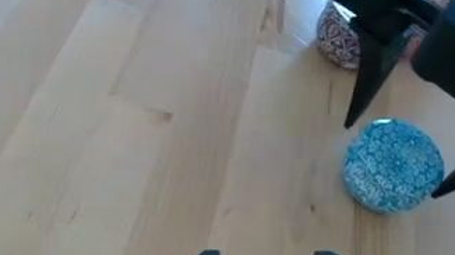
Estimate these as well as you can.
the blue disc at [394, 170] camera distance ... 29.3 cm
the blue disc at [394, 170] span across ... 6.5 cm
